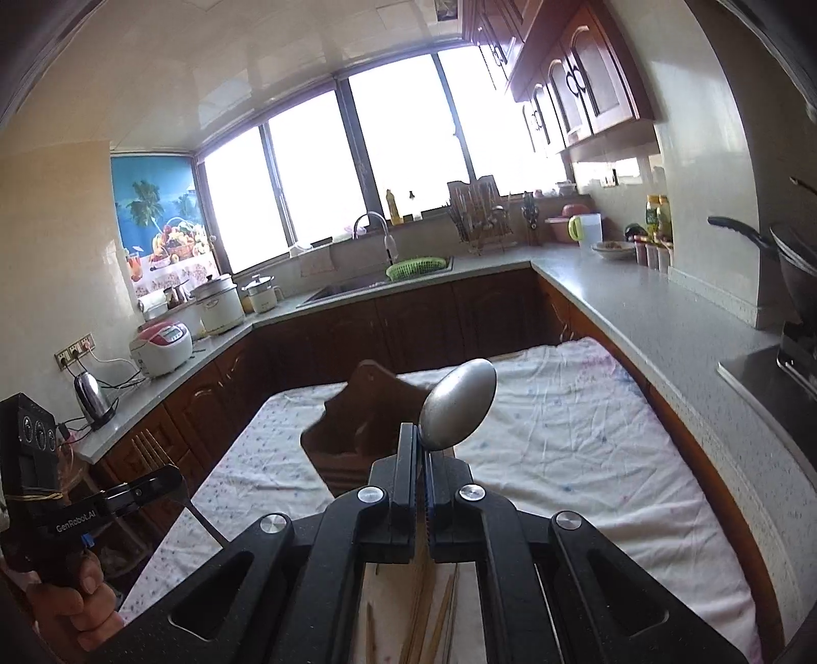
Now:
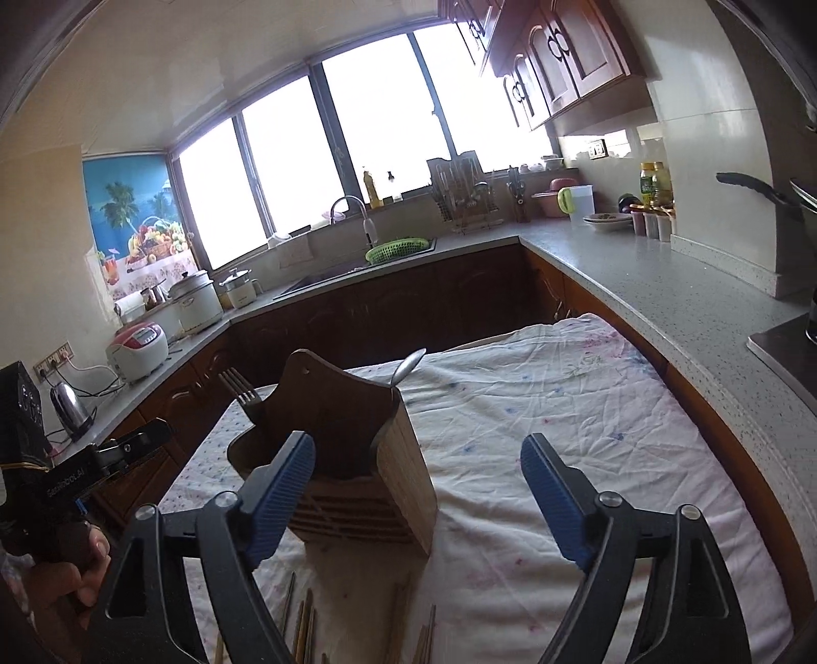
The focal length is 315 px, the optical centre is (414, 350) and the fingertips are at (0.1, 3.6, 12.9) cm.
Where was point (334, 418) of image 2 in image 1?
[388, 418]
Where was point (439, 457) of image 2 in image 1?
[461, 451]
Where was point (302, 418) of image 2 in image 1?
[361, 417]
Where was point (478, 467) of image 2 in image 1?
[491, 458]
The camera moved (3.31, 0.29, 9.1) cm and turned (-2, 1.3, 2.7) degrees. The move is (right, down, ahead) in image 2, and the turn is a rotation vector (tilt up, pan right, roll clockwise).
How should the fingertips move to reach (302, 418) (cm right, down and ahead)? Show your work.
Same point in image 1: (361, 417)
Lens distortion: too large to triangulate
Depth: about 25.2 cm
Right of the camera: about -9.6 cm
Down from the camera: about 5.8 cm
From the fingertips = (right, down, depth) - fingertips = (-9.6, 5.8, 25.2) - (0.1, 3.6, 12.9) = (-9.7, 2.2, 12.3) cm
If I closed now, would that point be between the fingertips? no
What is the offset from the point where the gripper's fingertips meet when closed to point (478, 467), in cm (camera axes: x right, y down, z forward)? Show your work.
Same point in image 1: (491, 458)
Lens distortion: small
Corrected for the turn = (491, 458) rotated by (2, -1.3, -2.7) degrees = (487, 442)
Parallax in y = 442 - 467 = -25 px
Pixels from centre = 442 - 350 = 92 px
Depth = (focal length * move down - pixels from centre * move ahead) / parallax = (315 * 0.29 - 92 * 9.1) / (-25) = (91.35 - 837.2) / (-25) = -745.85 / (-25) = 29.8 cm
Right of the camera: about 6.5 cm
Down from the camera: about 11.8 cm
From the fingertips = (right, down, depth) - fingertips = (6.5, 11.8, 29.8) - (0.1, 3.6, 12.9) = (6.4, 8.2, 16.9) cm
If I closed now, would that point be between the fingertips? no
